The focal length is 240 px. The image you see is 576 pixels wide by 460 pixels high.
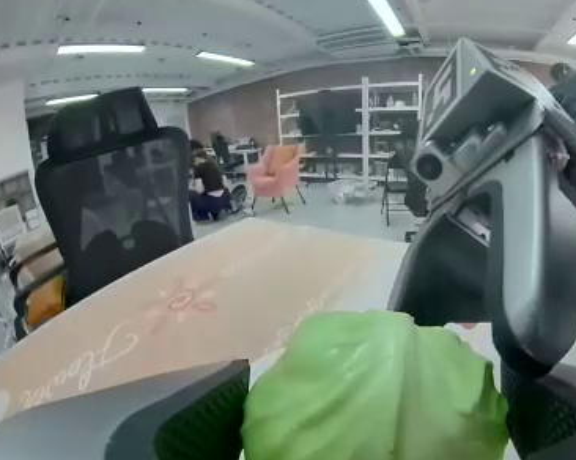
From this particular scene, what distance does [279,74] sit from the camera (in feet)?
15.40

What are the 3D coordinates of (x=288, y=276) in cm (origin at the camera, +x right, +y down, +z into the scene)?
(0.0, 6.2, 32.1)

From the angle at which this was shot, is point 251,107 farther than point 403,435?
Yes

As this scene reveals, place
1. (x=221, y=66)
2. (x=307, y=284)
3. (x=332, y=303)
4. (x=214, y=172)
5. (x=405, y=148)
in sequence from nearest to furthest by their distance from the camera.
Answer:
(x=332, y=303) → (x=307, y=284) → (x=405, y=148) → (x=214, y=172) → (x=221, y=66)

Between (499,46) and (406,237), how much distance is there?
13.221 ft

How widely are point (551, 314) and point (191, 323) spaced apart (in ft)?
0.96

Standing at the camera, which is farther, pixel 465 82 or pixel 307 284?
pixel 307 284

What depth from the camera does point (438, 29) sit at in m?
2.65

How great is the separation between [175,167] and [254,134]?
4983mm

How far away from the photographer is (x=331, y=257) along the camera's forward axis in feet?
1.15

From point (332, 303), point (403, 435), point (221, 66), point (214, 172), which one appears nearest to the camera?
point (403, 435)

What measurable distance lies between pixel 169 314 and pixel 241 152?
549.1 cm

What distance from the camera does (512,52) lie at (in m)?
2.22

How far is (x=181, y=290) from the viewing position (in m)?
0.33

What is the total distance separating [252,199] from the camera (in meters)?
3.53

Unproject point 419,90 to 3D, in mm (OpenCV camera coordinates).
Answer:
(1985, -2367, 3164)

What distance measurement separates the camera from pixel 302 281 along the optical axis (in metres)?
0.31

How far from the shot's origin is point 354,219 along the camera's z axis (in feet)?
8.80

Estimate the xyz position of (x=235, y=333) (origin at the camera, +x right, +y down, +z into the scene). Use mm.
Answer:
(-56, 101, 236)

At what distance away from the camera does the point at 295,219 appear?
291.8cm

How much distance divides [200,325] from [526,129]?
309 millimetres

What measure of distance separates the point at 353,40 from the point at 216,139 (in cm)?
350.0
